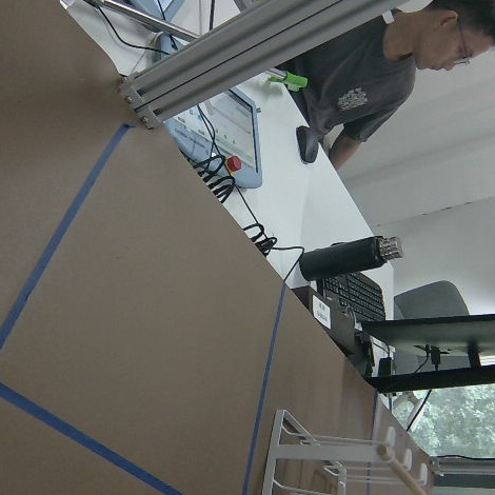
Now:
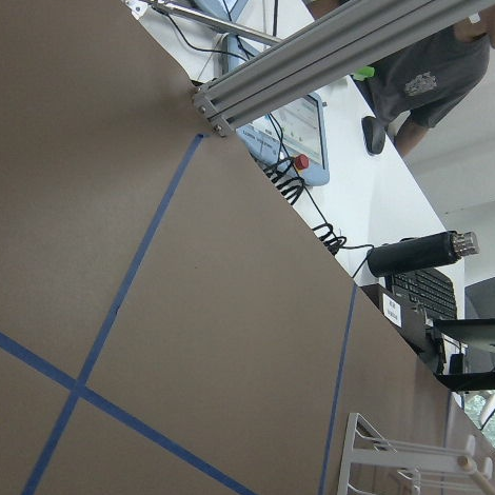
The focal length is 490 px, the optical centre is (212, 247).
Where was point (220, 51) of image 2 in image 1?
[153, 48]
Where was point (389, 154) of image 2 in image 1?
[322, 163]
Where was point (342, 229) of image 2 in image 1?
[274, 230]
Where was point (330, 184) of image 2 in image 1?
[263, 188]
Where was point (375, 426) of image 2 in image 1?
[301, 422]
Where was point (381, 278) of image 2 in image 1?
[313, 282]
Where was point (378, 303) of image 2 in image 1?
[308, 305]
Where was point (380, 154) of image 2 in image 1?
[313, 163]
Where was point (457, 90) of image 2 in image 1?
[386, 106]
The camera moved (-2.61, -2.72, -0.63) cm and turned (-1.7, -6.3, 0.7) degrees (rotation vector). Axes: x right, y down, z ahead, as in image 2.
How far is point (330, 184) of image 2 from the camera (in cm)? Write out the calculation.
Same point in image 1: (263, 188)
Lens distortion: small
Without the rotation = (263, 188) rotated by (1.7, 6.3, -0.7) degrees = (318, 171)
Shift in y = 171 − 184 = -13 px
Pixels from centre = 171 − 247 = -76 px
Depth = (focal length × move down − pixels from centre × move ahead) ÷ shift = (490 × (-2.72) − (-76) × (-0.63)) ÷ (-13) = (-1332.8 − 47.88) ÷ (-13) = -1380.68 ÷ (-13) = 106.2 cm
